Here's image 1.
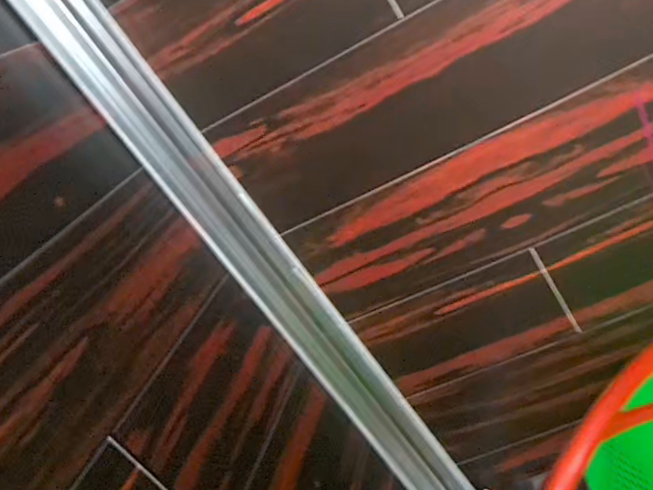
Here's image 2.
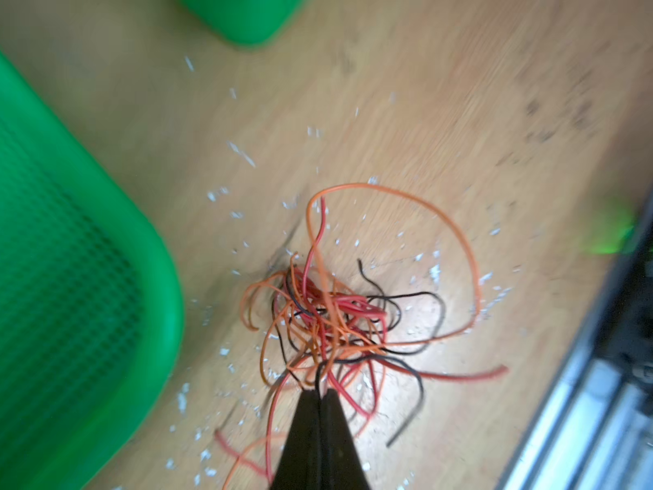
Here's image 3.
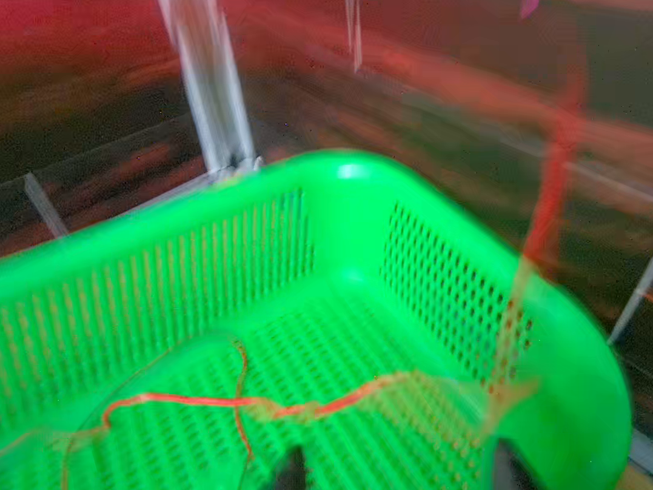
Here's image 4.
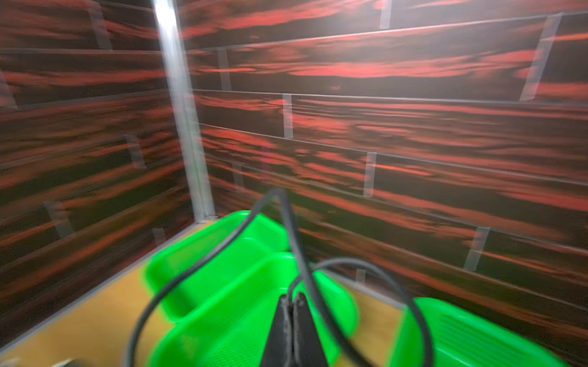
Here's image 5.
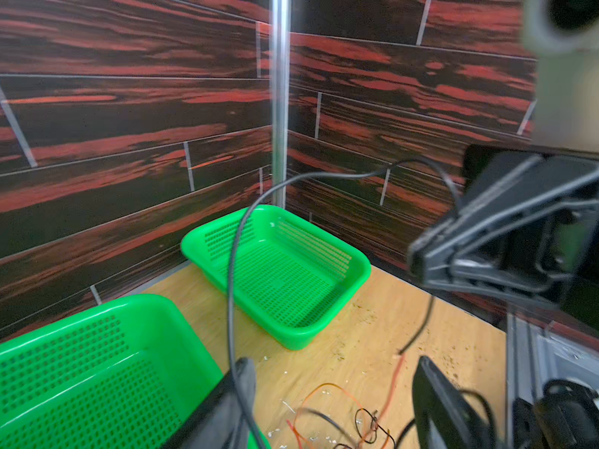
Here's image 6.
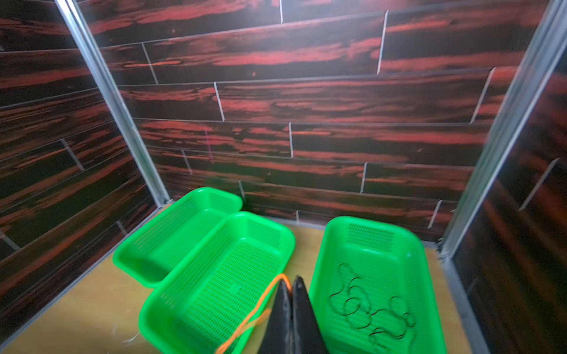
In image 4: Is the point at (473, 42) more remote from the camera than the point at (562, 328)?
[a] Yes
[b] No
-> [b]
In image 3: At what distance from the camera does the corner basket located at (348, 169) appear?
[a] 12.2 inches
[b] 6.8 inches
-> [a]
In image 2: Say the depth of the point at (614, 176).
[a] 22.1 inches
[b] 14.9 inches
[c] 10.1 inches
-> [c]
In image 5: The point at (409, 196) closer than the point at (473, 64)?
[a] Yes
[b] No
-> [b]
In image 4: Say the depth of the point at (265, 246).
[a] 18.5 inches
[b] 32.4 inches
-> [b]
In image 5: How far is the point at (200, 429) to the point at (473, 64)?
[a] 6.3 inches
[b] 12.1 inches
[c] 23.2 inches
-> [c]
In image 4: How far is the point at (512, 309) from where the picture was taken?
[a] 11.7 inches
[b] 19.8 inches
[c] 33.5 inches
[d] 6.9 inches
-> [b]
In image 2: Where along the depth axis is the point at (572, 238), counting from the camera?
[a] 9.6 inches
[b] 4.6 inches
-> [a]
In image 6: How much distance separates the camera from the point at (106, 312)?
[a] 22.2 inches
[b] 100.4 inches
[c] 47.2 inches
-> [a]
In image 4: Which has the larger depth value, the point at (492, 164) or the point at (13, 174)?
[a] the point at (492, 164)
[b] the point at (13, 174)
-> [b]
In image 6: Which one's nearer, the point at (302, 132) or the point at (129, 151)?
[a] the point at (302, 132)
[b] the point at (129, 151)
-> [a]
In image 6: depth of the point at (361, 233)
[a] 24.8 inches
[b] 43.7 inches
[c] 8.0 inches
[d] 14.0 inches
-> [a]
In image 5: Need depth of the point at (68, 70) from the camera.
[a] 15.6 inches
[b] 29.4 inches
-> [a]
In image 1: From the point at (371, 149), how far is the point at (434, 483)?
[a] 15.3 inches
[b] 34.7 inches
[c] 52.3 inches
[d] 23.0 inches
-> [a]
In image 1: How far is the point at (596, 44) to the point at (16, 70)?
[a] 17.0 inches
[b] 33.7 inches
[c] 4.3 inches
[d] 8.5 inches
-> [a]
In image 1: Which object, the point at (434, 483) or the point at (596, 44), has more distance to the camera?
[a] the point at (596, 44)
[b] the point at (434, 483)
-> [b]
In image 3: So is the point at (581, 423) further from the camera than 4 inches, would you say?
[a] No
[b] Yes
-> [b]
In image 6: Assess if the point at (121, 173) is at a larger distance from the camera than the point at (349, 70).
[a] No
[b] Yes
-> [b]
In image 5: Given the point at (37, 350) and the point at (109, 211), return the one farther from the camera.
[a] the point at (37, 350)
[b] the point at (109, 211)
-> [b]
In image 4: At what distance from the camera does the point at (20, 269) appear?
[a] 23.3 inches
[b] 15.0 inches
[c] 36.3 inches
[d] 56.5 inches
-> [a]
